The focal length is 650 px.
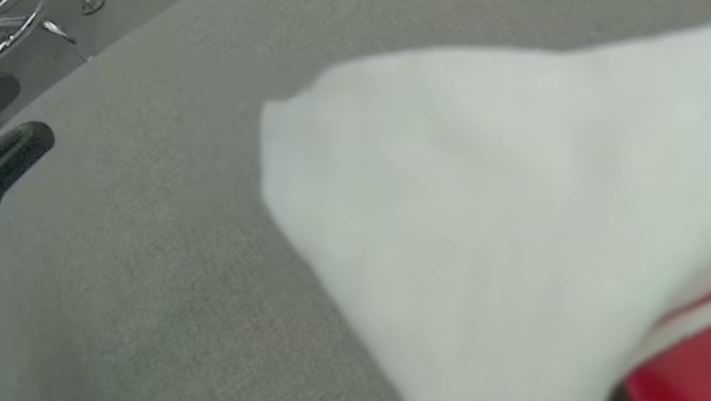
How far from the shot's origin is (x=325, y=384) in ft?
0.942

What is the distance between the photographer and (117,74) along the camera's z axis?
1.695 feet

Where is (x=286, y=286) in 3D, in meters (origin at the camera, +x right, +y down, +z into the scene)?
(-0.032, 0.042, 0.329)

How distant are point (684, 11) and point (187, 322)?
0.306 meters

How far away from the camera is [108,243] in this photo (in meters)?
0.411

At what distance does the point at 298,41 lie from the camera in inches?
17.52

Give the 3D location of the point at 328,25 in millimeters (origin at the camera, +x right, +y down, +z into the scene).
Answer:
(-14, -109, 441)

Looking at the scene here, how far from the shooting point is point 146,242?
39.5cm

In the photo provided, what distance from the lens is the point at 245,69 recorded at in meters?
0.451

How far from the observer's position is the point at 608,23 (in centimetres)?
34.3

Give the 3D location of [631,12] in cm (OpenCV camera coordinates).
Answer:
(14.9, -10.4, 34.3)

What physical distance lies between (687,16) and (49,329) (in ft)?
1.277

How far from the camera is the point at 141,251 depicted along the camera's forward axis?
39.4 centimetres

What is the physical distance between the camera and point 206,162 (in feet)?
1.346
